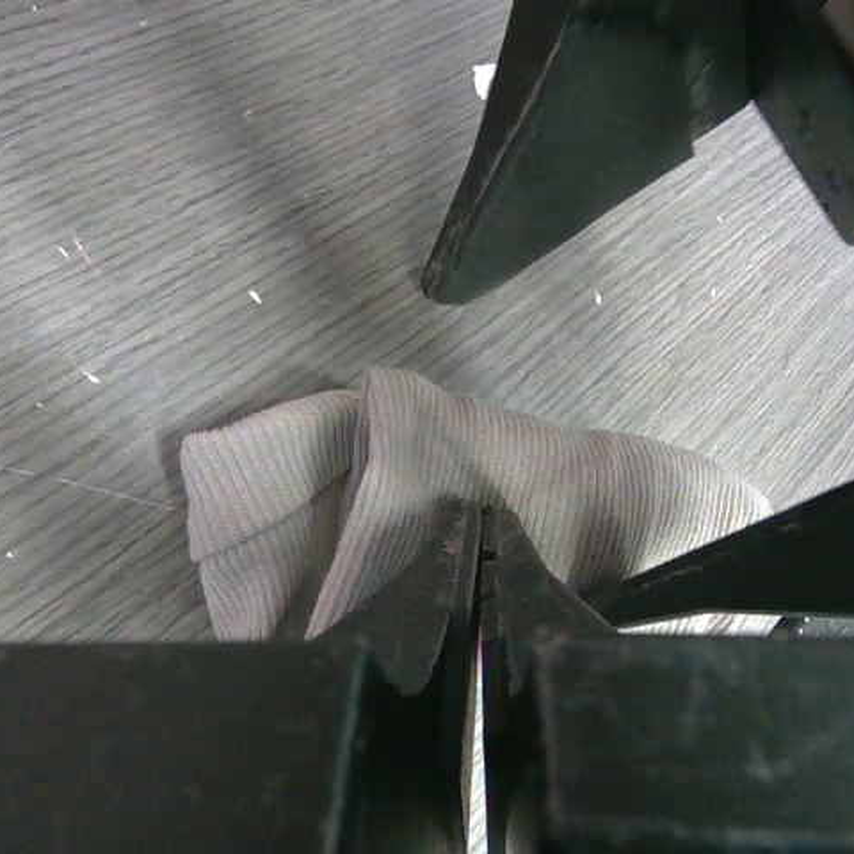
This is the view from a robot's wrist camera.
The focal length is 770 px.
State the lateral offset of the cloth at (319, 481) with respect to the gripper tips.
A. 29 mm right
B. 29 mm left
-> B. 29 mm left
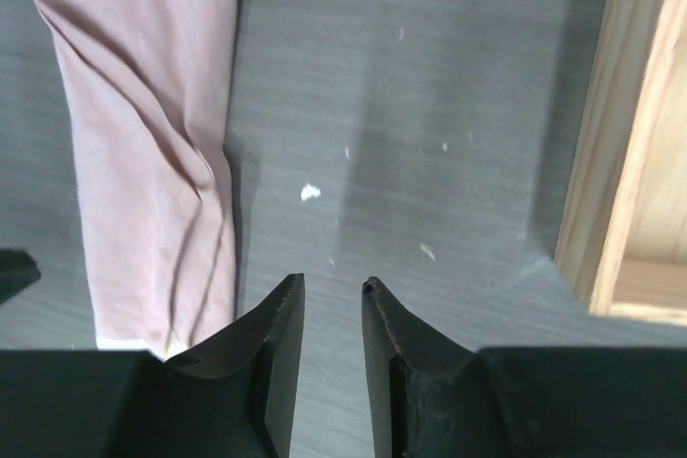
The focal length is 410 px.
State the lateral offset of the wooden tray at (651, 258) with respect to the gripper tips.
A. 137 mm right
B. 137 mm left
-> A. 137 mm right
